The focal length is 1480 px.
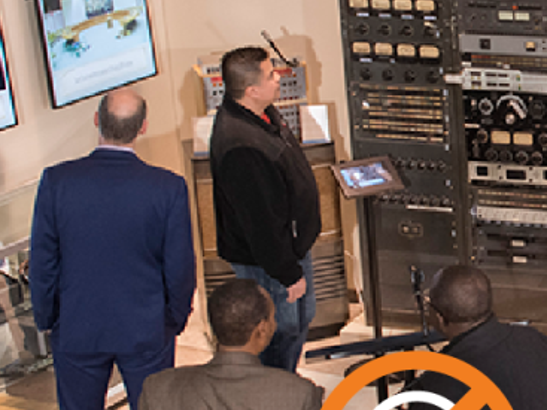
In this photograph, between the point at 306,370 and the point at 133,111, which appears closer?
the point at 133,111

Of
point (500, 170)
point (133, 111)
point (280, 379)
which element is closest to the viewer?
point (280, 379)

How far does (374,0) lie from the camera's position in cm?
664

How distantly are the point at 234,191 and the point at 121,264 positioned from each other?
2.23 feet

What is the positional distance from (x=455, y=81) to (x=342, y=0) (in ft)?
2.07

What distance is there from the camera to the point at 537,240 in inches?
264

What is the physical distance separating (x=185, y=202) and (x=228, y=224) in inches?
25.4

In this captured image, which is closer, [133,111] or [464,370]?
[464,370]

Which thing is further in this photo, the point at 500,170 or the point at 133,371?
the point at 500,170

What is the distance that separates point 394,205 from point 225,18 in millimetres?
1365

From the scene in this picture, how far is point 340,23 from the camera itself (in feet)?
22.6

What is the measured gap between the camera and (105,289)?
4.91m

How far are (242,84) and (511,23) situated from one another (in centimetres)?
158

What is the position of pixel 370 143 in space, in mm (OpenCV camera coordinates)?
(452, -285, 6937)

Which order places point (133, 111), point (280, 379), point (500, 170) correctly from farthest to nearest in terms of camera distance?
point (500, 170) → point (133, 111) → point (280, 379)

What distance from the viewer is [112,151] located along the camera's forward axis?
4.90 metres

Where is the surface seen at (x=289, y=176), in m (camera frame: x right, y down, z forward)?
(0.06, -0.10, 5.46)

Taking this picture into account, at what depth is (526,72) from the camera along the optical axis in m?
6.45

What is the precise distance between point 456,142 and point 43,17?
194 centimetres

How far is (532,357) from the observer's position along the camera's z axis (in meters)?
3.55

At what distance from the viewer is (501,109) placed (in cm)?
656

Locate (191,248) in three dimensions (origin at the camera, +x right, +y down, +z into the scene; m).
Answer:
(-0.28, 0.15, 4.97)

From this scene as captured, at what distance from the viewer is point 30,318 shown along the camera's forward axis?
6181 millimetres
